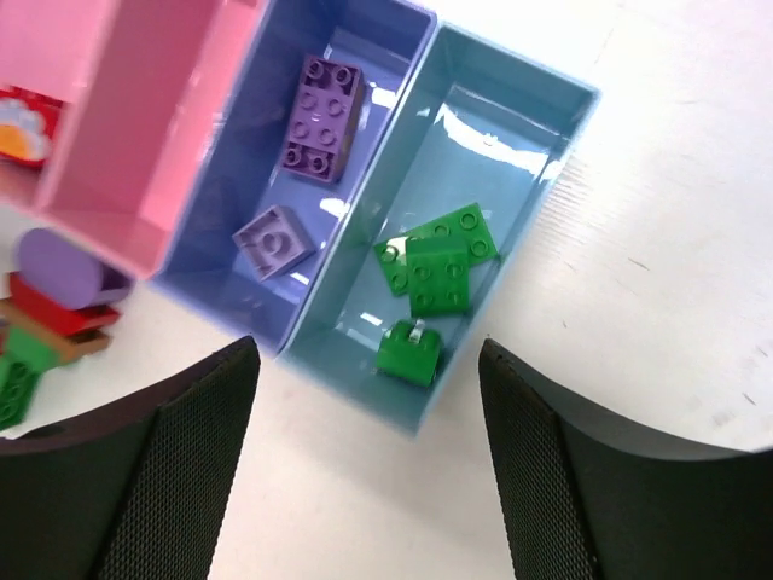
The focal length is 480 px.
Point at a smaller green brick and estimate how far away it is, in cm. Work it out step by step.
Position in the image: (439, 260)
Edges: (436, 238), (441, 314)
Apparent size = sqrt((441 - 436)^2 + (314 - 238)^2) = 76 px
True size: about 4.0 cm
Depth = focal length * true size / apparent size = 480 * 4.0 / 76 = 25.3 cm
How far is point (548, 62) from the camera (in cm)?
25.6
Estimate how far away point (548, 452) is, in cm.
8.8
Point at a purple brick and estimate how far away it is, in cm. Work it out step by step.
Position in the image: (331, 87)
Edges: (310, 176), (338, 63)
Apparent size = sqrt((338 - 310)^2 + (176 - 63)^2) = 116 px
True size: about 6.2 cm
Depth = focal length * true size / apparent size = 480 * 6.2 / 116 = 25.7 cm
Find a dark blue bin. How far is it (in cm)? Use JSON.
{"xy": [379, 36], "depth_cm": 25.2}
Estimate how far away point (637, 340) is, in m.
0.263
